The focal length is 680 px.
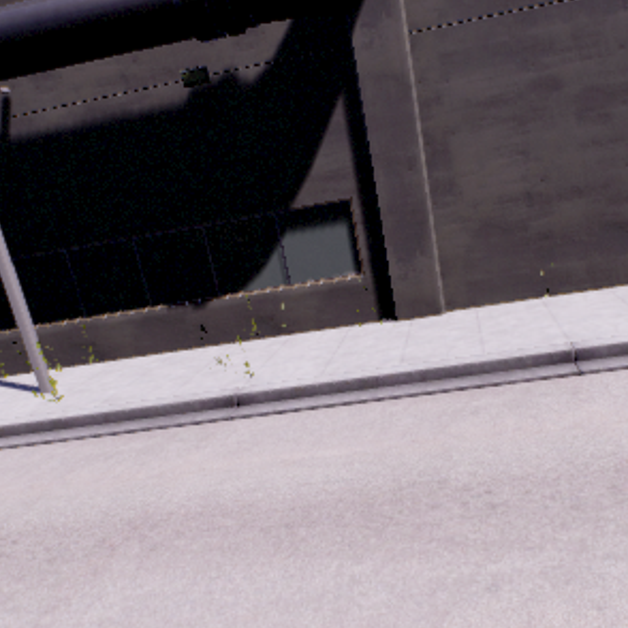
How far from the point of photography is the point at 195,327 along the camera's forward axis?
14593mm

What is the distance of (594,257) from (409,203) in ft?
12.0

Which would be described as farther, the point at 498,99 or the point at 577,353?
the point at 498,99

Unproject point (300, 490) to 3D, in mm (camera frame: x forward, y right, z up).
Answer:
(7100, -132, -1913)

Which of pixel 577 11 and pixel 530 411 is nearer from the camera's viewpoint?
pixel 530 411

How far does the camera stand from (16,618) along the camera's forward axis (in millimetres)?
5670

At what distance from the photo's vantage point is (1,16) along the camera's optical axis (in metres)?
12.6

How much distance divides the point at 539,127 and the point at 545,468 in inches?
316

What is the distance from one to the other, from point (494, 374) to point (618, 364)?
1667mm

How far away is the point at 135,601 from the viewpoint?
5.54 m

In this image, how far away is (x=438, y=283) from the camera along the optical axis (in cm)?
1323

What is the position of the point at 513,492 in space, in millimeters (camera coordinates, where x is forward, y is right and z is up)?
(6063, 1876, -1688)

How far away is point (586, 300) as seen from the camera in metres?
12.2

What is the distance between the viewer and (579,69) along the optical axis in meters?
12.3

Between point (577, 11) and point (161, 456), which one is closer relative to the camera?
point (161, 456)

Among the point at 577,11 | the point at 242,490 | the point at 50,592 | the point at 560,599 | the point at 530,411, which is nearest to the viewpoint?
the point at 560,599

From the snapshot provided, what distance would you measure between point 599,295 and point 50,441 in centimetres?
971

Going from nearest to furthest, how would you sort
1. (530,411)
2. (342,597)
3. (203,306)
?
(342,597) < (530,411) < (203,306)

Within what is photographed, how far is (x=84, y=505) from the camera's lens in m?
7.91

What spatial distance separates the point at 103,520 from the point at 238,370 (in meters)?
4.86

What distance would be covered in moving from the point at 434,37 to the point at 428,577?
10.3 metres

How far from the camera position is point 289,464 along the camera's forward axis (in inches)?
310

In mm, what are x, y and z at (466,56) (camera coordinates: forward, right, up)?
(12643, 2739, 4355)
